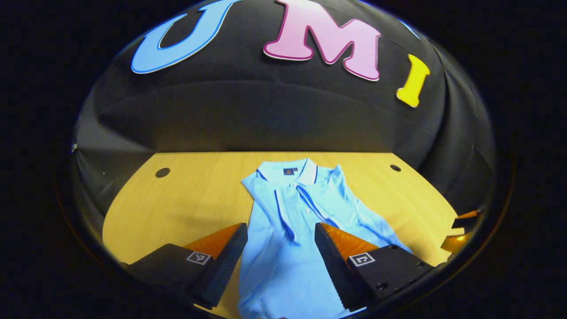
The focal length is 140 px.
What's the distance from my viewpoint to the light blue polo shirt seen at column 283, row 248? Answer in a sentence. The distance from the camera to the light blue polo shirt seen at column 283, row 248 is 18.0 cm.
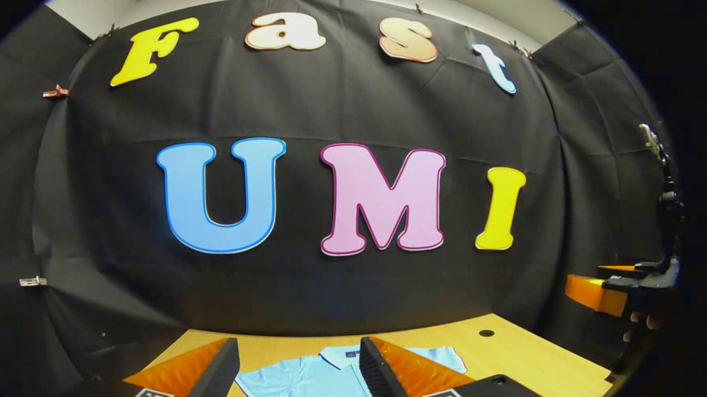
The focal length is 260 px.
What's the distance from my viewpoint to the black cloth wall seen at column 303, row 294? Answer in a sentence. The distance from the camera to the black cloth wall seen at column 303, row 294 is 61.6 cm.
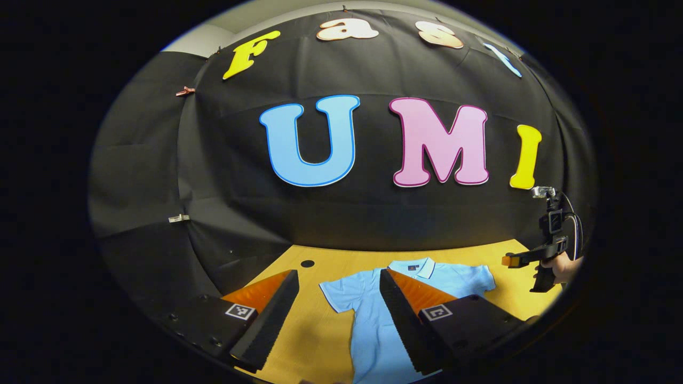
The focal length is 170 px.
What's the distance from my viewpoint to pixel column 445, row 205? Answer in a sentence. The distance from the camera to pixel column 445, row 205 is 49.3 cm.
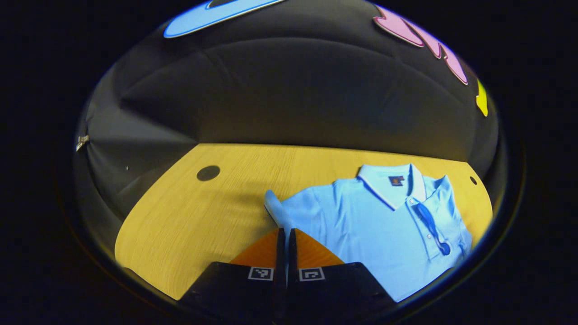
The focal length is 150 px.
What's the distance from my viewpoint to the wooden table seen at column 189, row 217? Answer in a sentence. The distance from the camera to the wooden table seen at column 189, row 217 is 16.5 cm.
